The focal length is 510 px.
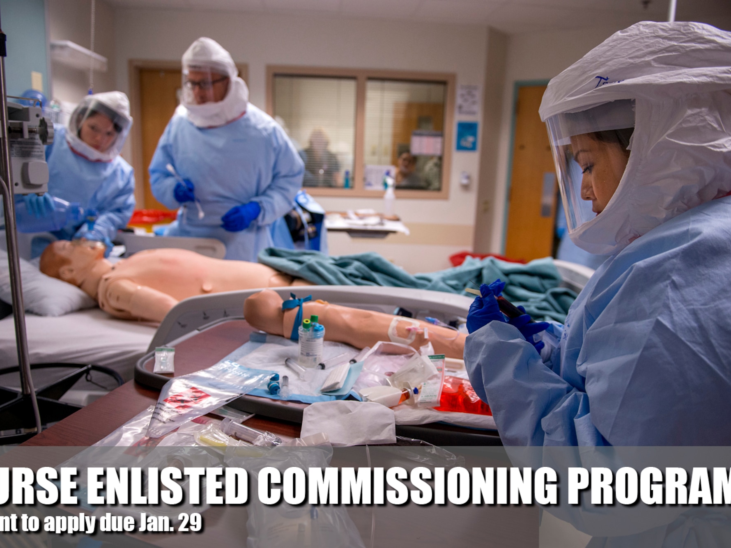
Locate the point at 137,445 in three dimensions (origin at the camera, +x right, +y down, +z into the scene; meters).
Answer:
(-0.43, 0.33, 0.97)

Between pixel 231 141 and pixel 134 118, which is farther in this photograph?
pixel 134 118

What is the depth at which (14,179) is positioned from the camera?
1.28m

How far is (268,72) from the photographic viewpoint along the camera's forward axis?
5227 millimetres

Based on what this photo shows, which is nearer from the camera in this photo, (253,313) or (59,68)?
(253,313)

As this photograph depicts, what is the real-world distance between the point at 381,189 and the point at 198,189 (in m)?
2.94

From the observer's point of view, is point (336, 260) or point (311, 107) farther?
point (311, 107)

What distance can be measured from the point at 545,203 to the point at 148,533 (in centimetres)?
559

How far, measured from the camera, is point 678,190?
31.0 inches

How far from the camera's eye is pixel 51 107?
2.93 meters

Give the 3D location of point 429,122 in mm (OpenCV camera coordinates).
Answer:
(701, -1669, 5683)

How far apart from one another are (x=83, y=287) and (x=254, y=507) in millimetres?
2099

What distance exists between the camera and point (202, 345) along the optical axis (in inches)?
58.4

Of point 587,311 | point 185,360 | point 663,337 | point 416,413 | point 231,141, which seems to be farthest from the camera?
point 231,141

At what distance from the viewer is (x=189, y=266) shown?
7.66 feet

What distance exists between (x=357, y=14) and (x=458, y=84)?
4.12 feet

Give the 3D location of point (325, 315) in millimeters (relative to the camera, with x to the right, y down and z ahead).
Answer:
(-120, 123, 1530)

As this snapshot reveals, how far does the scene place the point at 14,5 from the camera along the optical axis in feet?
6.02

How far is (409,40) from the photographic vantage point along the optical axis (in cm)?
531

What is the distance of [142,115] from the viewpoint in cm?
528

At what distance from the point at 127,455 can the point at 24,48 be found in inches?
86.8

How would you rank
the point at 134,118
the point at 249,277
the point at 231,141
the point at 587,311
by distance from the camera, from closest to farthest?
the point at 587,311
the point at 249,277
the point at 231,141
the point at 134,118

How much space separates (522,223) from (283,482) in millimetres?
5454
